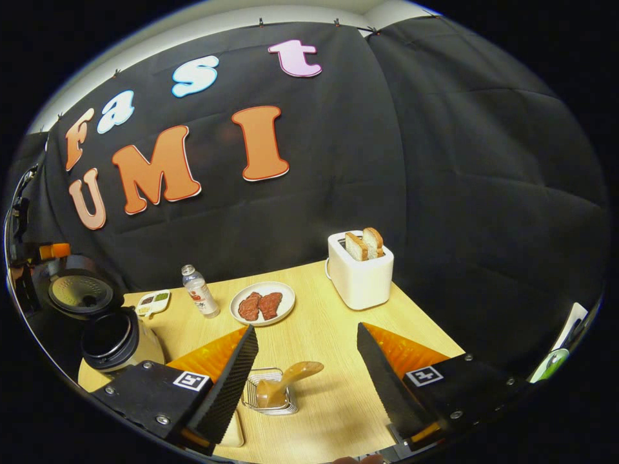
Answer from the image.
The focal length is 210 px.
(1) Out of the small bottle near [200, 290] and the point at [196, 185], which one is the farther away? Reply in plain English.
Solution: Of the small bottle near [200, 290] and the point at [196, 185], the more distant from the viewpoint is the point at [196, 185].
(2) Order the wooden spoon near [291, 374] and the wooden table near [327, 335] by distance to the camera: which is closest? Reply in plain English.
Solution: Of the two, the wooden spoon near [291, 374] and the wooden table near [327, 335], the one nearest the camera is the wooden spoon.
(3) Depth of the white toaster near [360, 280] from the viewer? Reply in plain English.
Solution: The distance from the camera to the white toaster near [360, 280] is 18.2 inches.
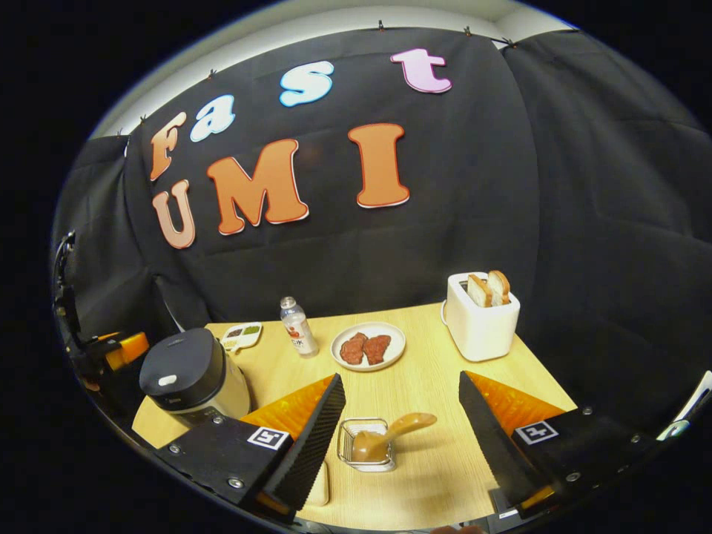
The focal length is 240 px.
(4) Out of the small bottle near [297, 328] and the shallow dish near [241, 334], which one is the farther away? Reply in plain English.
Solution: Of the small bottle near [297, 328] and the shallow dish near [241, 334], the more distant from the viewpoint is the shallow dish.
(5) Order the wooden table near [432, 386] and the point at [372, 128] by distance to the camera: which is closest? Reply in plain English.
Solution: Of the two, the wooden table near [432, 386] and the point at [372, 128], the one nearest the camera is the wooden table near [432, 386].
(6) Depth of the point at [318, 100] from the viewer? Reply in plain English.
Solution: The distance from the camera to the point at [318, 100] is 23.6 inches.
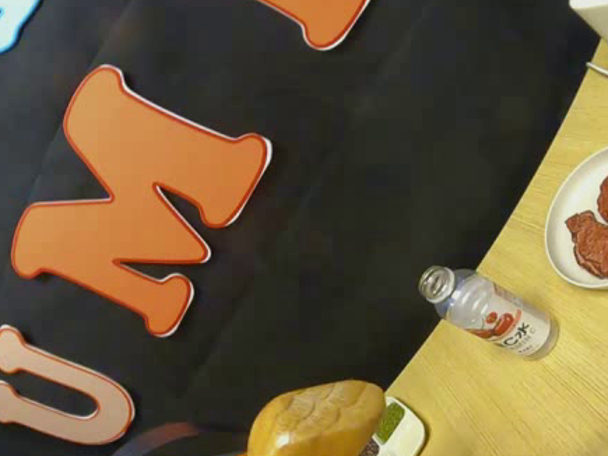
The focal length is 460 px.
(7) Out of the point at [76, 346] and the point at [242, 24], which one is the farther away? Reply in plain English.
Solution: Of the point at [76, 346] and the point at [242, 24], the more distant from the viewpoint is the point at [76, 346].
(8) Depth of the small dish near [394, 432] from the viewer? Reply in plain English.
Solution: The distance from the camera to the small dish near [394, 432] is 25.3 inches.
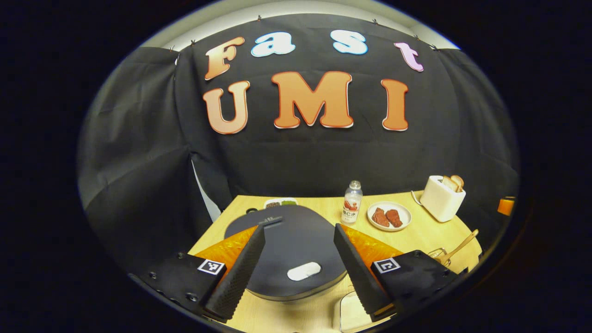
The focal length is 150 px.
(9) Out of the point at [366, 165] and the point at [319, 96], which one is the farther away? Reply in plain English.
Solution: Of the point at [366, 165] and the point at [319, 96], the more distant from the viewpoint is the point at [366, 165].
(10) Depth of the point at [184, 194] from the viewer? Reply in plain English.
Solution: The distance from the camera to the point at [184, 194] is 29.3 inches.
